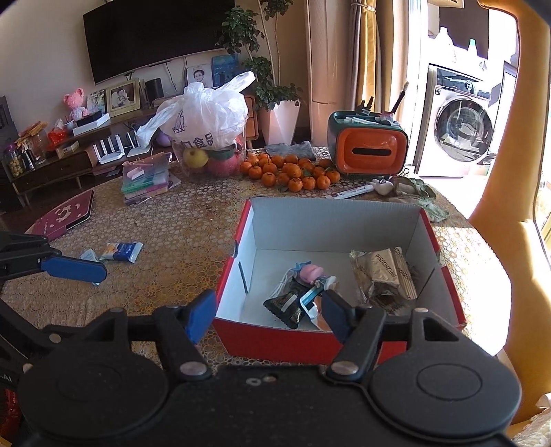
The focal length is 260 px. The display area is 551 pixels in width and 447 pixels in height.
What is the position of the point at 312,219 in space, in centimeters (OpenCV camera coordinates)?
(6.7, -2.5, 40.1)

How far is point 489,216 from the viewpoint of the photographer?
0.520 metres

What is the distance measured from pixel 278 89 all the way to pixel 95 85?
155.8cm

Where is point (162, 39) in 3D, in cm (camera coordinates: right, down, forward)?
(-79.4, -143.9, 134.6)

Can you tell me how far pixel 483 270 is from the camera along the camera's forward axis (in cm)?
37.1

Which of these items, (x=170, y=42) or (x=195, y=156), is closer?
(x=195, y=156)

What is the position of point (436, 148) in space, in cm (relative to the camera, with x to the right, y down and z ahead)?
(116.2, -60.5, 144.5)

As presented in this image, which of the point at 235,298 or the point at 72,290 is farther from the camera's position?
the point at 72,290

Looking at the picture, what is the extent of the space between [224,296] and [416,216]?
1.020 feet

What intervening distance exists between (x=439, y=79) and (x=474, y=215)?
45.18 inches

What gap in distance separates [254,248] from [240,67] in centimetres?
176.7

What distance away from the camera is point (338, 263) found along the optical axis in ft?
1.381

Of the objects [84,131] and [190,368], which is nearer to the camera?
[190,368]

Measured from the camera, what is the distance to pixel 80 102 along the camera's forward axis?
5.043 ft

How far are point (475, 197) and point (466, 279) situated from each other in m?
1.696

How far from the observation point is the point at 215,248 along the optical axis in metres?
0.474

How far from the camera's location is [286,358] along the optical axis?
0.293m

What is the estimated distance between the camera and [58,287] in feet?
1.348

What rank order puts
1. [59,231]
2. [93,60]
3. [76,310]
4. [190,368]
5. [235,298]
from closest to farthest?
[190,368]
[235,298]
[76,310]
[59,231]
[93,60]

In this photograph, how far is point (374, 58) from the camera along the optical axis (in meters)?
1.145

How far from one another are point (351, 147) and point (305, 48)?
1.405 metres

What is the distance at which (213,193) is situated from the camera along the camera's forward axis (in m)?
0.620

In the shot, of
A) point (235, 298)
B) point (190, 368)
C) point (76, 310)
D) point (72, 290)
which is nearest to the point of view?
point (190, 368)
